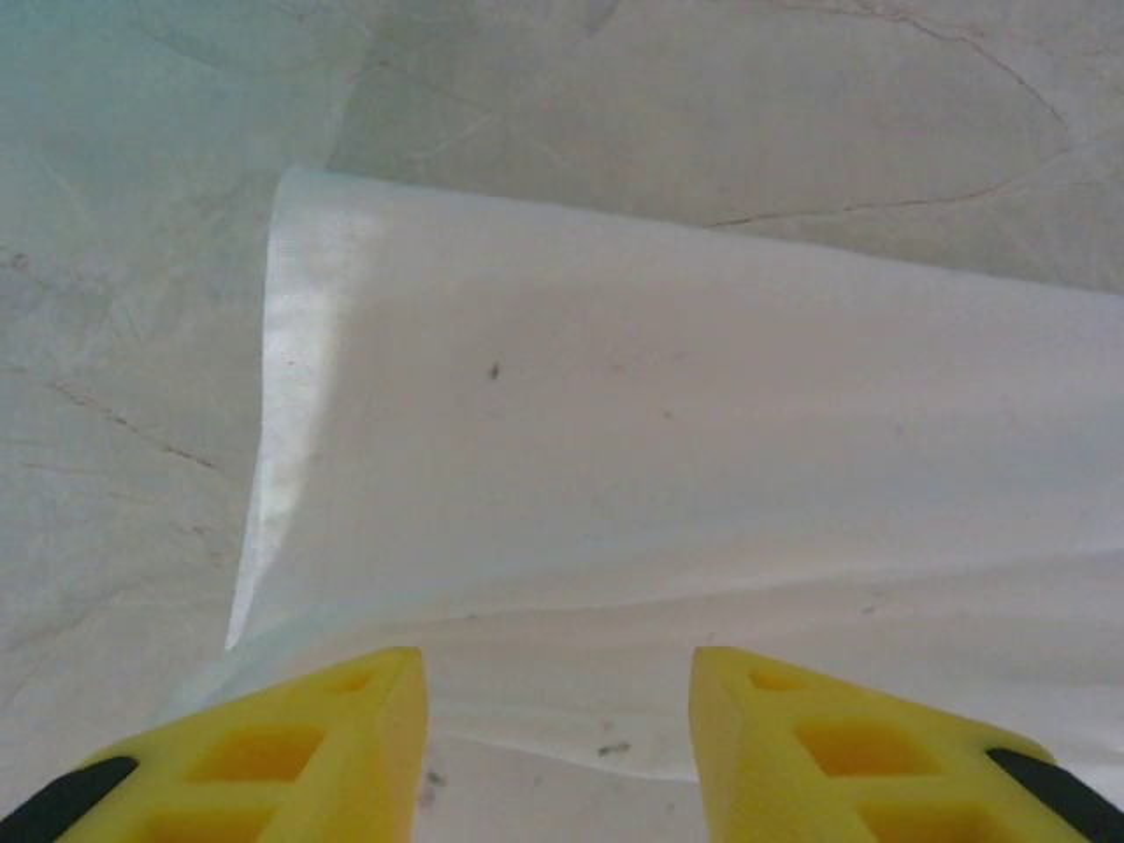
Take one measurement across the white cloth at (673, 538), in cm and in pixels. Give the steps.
True span ≈ 11.8 cm
Edge pixels: (642, 777), (714, 236)
Span in pixels = √((714 − 642)² + (777 − 236)²) = 546 px
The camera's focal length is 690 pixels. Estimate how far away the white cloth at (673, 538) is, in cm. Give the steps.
Depth = focal length × true span ÷ span in pixels = 690 × 11.8 ÷ 546 = 14.9 cm
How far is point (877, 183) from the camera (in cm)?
14.4
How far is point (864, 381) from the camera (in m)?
0.146
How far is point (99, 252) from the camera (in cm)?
14.7
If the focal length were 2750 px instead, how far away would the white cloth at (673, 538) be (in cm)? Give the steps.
Depth = focal length × true span ÷ span in pixels = 2750 × 11.8 ÷ 546 = 59.4 cm
